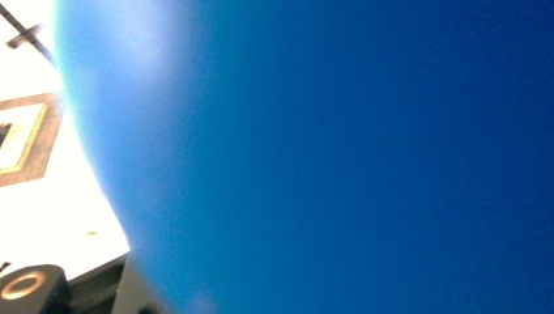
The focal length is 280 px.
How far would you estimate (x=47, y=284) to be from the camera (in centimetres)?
6.2

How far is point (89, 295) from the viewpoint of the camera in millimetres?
67

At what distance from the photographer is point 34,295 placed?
2.33 inches

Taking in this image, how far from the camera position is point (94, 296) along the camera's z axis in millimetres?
67

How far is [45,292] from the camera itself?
0.06m
